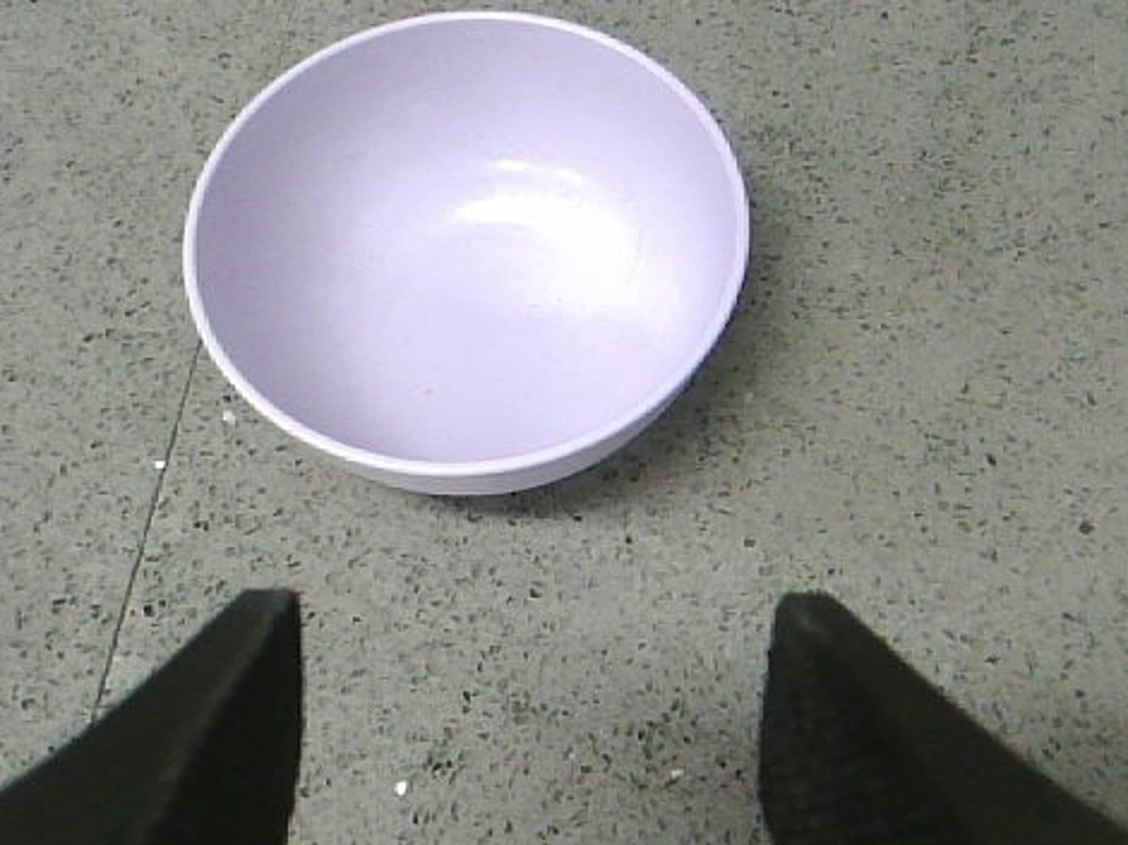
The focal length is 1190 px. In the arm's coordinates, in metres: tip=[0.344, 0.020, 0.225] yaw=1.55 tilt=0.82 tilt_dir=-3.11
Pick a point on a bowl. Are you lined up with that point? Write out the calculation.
Bowl: at (469, 241)
Where the gripper would land if lowered vertically: (565, 837)
Error right in the image ≈ -0.028 m
Error up in the image ≈ 0.157 m
Image right, in the arm's axes = (cos(yaw), sin(yaw)) = (cos(1.55), sin(1.55)) = (0.021, 1.000)
Image up, in the arm's axes = (-sin(yaw), cos(yaw)) = (-1.000, 0.021)
Move = error right * image right + error up * image up = -0.028 * (0.021, 1.000) + 0.157 * (-1.000, 0.021) = (-0.158, -0.025) m
Target = tip + move = (0.344, 0.020) + (-0.158, -0.025) = (0.186, -0.005) m
Length of the move = sqrt((-0.158)^2 + (-0.025)^2) = 0.160 m
Lined up (within 0.02 m)? 0.160 >= 0.02, so no
